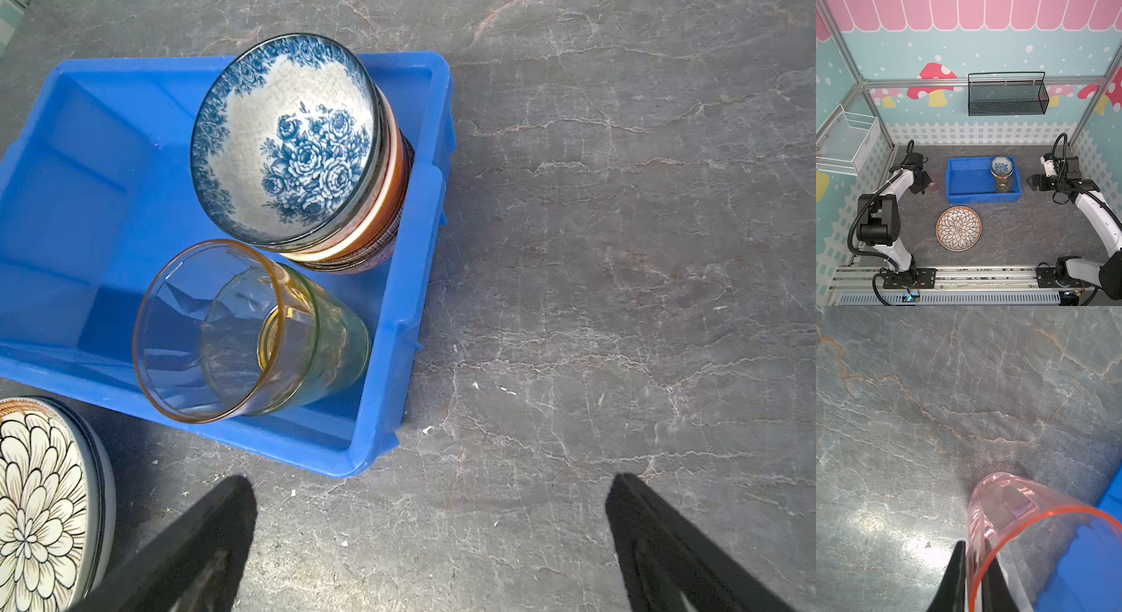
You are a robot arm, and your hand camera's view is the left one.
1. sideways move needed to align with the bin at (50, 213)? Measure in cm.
Should be 33.3 cm left.
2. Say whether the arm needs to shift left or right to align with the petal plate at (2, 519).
Looks like left.
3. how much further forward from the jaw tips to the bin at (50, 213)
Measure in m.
That'd be 0.266 m.
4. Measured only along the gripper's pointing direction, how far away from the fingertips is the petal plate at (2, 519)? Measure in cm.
14.3 cm forward.
